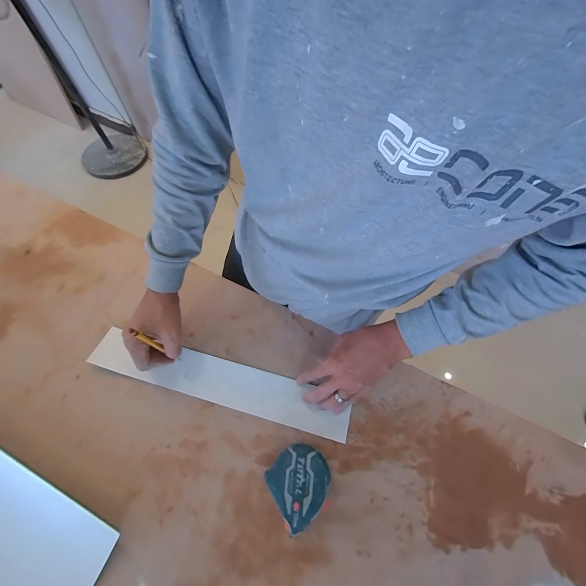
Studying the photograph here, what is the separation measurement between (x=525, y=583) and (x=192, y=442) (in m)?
0.49

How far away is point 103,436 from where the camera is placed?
0.44m

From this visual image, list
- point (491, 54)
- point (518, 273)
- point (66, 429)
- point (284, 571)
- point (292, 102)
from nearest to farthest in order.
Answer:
point (491, 54) → point (292, 102) → point (518, 273) → point (284, 571) → point (66, 429)

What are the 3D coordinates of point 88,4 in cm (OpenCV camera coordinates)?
(-96.2, -135.5, 130.8)

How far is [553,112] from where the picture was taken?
0.13 m

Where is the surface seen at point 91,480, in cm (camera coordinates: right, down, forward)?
(-29.7, 27.7, 41.0)

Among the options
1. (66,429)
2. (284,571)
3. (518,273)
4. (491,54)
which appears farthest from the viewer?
(66,429)

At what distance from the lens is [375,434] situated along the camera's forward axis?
17.68 inches

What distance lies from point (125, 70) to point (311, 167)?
198.7 centimetres

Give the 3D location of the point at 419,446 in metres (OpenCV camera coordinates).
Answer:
(0.201, 0.244, 0.442)

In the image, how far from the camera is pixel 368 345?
0.40 metres

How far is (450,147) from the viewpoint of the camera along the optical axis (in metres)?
0.16

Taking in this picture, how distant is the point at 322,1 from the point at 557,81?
12.0 centimetres

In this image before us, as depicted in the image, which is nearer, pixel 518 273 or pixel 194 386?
pixel 518 273

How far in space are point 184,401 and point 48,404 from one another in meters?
0.22

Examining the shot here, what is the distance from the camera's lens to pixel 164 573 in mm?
366

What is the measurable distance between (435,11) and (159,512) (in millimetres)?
576

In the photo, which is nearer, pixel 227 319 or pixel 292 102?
pixel 292 102

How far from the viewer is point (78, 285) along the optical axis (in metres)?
0.56

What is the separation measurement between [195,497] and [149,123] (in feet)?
7.16

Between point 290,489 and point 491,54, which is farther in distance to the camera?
point 290,489

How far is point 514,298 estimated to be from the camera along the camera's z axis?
1.036ft

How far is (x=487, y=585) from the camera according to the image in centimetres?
36.1
